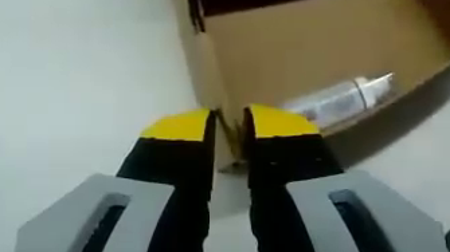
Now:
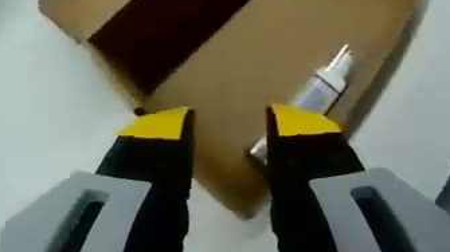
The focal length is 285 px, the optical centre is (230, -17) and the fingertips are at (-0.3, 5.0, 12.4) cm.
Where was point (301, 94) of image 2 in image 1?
[334, 94]
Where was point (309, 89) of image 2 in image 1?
[344, 92]
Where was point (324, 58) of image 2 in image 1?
[367, 72]
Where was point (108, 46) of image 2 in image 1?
out of view
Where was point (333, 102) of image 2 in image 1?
[357, 113]
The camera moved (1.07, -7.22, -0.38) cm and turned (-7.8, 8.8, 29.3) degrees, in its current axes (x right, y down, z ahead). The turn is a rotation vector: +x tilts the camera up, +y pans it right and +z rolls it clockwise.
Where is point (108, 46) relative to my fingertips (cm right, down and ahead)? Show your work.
Match in image 1: out of view, so can't triangulate
Estimated depth ≈ 18.8 cm
Right of the camera ≈ -8.8 cm
Down from the camera ≈ 4.6 cm
From the fingertips = (right, down, depth) - fingertips = (-8.8, 4.6, 18.8) - (-0.3, 5.0, 12.4) = (-8.5, -0.4, 6.4) cm
Would closing now pinch that exact spot? no
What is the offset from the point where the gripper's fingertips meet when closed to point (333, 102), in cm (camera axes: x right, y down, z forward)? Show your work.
Match in image 1: (357, 113)
Lens distortion: too large to triangulate
Estimated depth ≈ 19.8 cm
Right of the camera ≈ 8.1 cm
Down from the camera ≈ 9.4 cm
From the fingertips = (right, down, depth) - fingertips = (8.1, 9.4, 19.8) - (-0.3, 5.0, 12.4) = (8.4, 4.4, 7.4) cm
Would closing now pinch that exact spot? no
